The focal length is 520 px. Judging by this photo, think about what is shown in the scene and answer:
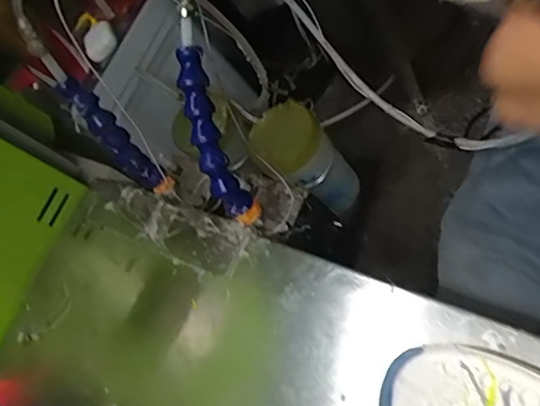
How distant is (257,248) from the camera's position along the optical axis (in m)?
0.428

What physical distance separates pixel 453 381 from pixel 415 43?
0.964 m

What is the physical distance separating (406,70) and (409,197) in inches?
11.59

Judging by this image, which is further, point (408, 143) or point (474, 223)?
point (408, 143)

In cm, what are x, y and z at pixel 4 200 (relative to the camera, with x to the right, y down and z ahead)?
(-28.6, -0.2, 55.8)

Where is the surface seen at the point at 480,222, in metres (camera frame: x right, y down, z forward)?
(0.188, 0.017, 0.463)

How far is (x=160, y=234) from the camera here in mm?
495

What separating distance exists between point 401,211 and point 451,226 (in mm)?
749

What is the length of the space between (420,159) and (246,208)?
878mm

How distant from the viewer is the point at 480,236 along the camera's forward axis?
0.453 m

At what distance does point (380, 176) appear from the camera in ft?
3.837

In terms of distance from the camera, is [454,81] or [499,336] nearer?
[499,336]

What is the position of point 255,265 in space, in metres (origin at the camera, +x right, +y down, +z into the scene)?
(-0.011, 0.051, 0.423)

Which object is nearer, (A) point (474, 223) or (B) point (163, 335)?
(A) point (474, 223)

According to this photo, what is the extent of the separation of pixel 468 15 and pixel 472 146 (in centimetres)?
88.7

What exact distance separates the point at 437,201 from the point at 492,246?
2.912ft

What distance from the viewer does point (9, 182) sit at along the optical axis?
1.769 ft

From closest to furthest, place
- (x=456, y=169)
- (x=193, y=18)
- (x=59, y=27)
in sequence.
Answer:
(x=193, y=18)
(x=59, y=27)
(x=456, y=169)

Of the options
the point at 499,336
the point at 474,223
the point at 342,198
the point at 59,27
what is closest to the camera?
the point at 499,336

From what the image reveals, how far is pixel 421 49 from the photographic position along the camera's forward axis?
3.843ft

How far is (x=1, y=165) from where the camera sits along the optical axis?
51.3cm

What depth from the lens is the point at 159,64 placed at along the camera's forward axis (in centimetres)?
76.4

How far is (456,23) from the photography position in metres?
1.196
